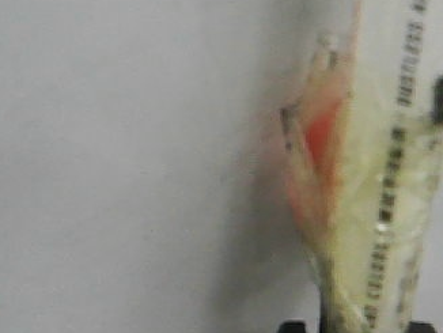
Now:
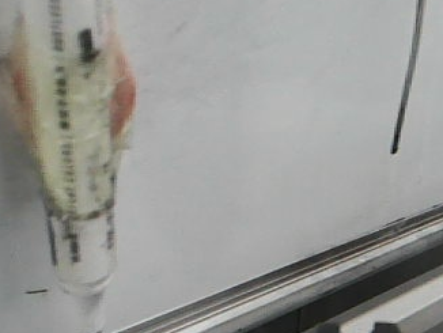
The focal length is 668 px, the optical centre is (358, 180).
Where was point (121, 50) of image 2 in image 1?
hidden
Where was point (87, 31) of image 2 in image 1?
out of view
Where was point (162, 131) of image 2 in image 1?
out of view
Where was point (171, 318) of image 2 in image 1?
out of view
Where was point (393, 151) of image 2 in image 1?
out of view
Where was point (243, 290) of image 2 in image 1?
out of view
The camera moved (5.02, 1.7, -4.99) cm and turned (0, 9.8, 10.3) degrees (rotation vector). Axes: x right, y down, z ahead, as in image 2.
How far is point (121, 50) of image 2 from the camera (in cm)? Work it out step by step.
In image 1: hidden, so can't triangulate
Depth ≈ 17.1 cm
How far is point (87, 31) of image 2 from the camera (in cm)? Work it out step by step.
In image 1: out of view, so can't triangulate
Depth ≈ 13.8 cm
